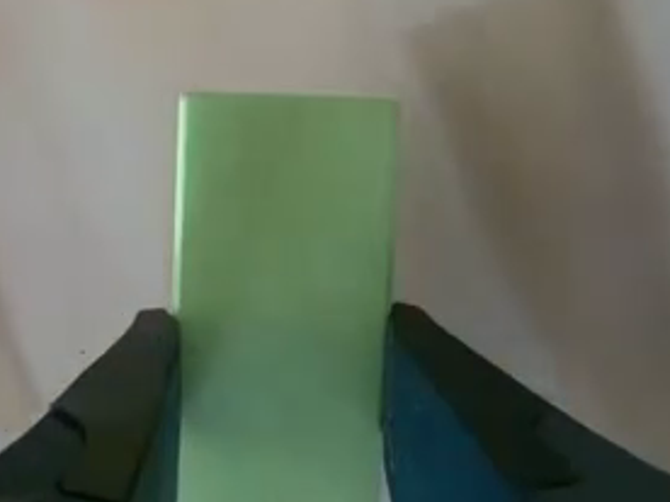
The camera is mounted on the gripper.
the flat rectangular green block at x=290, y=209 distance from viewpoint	10.2 centimetres
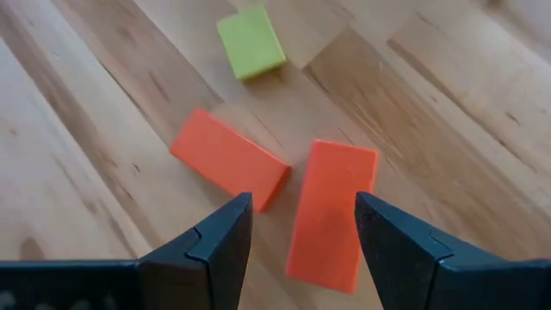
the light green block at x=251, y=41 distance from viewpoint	14.9 centimetres
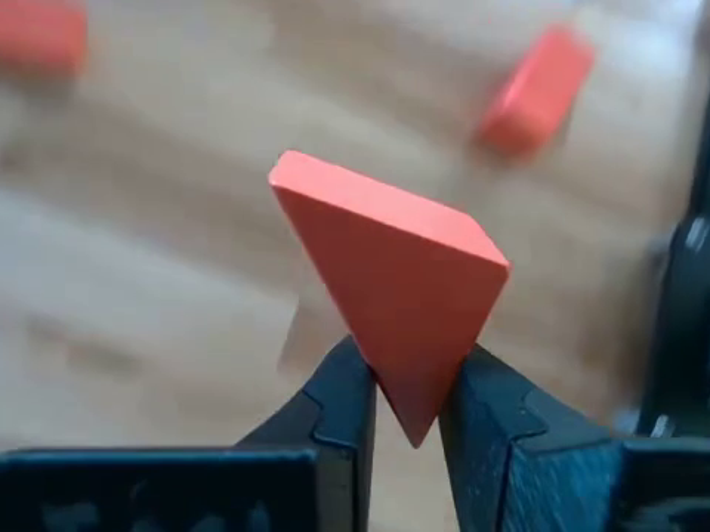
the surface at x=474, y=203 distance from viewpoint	25.7 centimetres
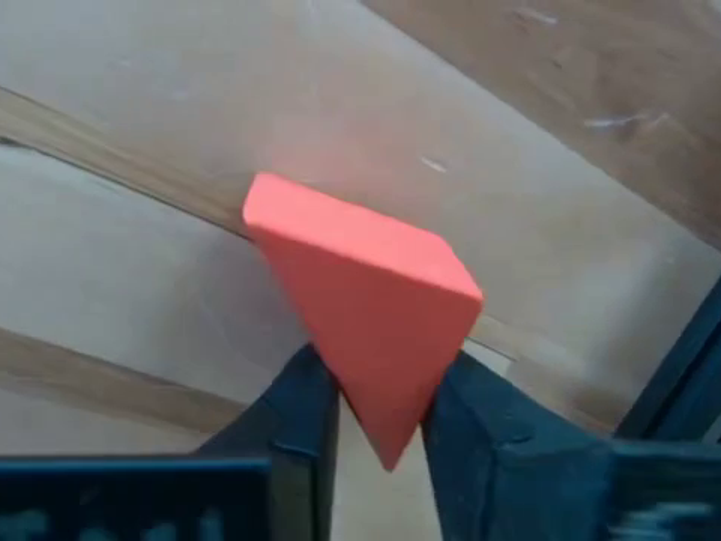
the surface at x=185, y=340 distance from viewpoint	10.5 centimetres
